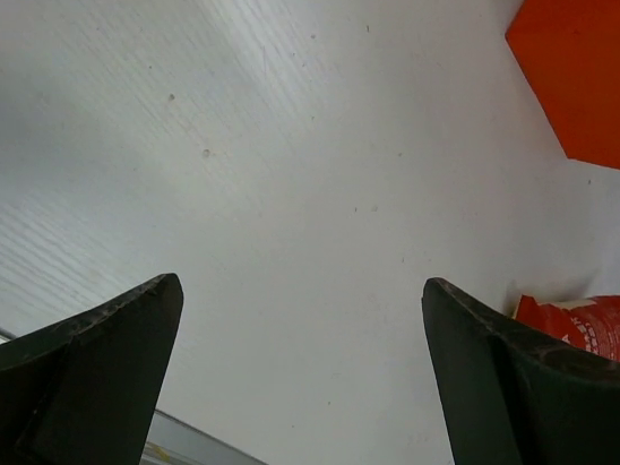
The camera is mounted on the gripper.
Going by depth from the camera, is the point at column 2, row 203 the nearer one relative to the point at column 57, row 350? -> No.
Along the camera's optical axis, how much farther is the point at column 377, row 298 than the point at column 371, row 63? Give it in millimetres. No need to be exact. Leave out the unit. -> 84
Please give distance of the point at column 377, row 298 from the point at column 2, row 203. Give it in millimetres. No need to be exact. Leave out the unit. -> 272
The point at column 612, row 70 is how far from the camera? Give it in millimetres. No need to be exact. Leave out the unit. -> 332
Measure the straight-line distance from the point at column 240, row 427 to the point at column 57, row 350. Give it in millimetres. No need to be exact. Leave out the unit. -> 276
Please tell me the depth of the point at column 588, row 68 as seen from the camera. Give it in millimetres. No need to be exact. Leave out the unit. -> 344
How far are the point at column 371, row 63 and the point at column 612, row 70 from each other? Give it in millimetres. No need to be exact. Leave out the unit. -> 195
